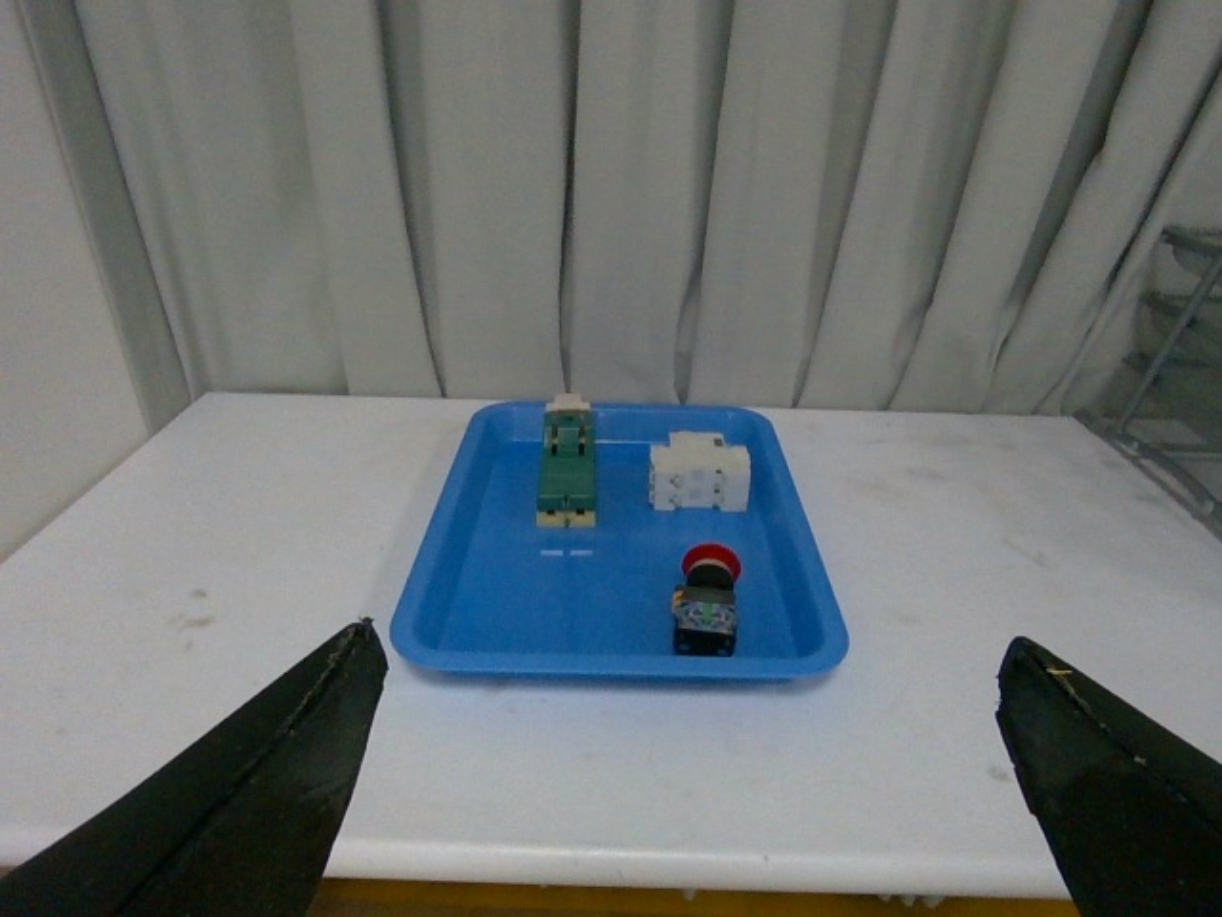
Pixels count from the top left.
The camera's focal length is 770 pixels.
Quick check: the green-and-cream switch block wider than 7 centimetres?

No.

how far is the green-and-cream switch block at [568, 467] from the blue tray at [497, 612] in real life

About 14.0 centimetres.

Who is nearer to the camera, the green-and-cream switch block or the button?

The button.

